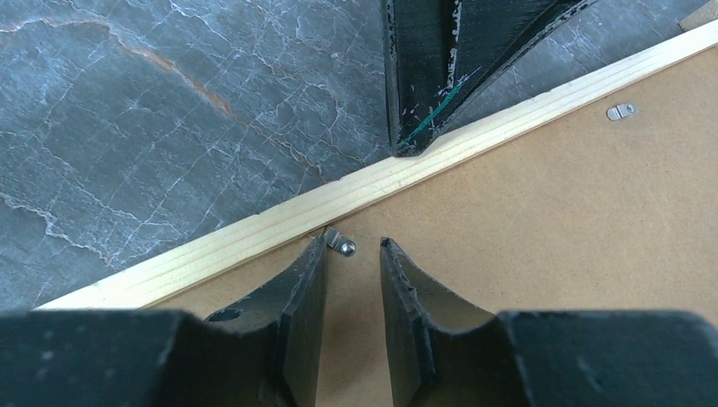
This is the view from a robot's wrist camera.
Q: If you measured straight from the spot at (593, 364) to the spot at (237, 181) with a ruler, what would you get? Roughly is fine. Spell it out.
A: Sixteen centimetres
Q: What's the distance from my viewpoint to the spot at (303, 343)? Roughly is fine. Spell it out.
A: Eight centimetres
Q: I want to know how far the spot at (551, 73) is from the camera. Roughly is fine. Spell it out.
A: Twenty-two centimetres
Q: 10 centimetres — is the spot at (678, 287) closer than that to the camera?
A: No
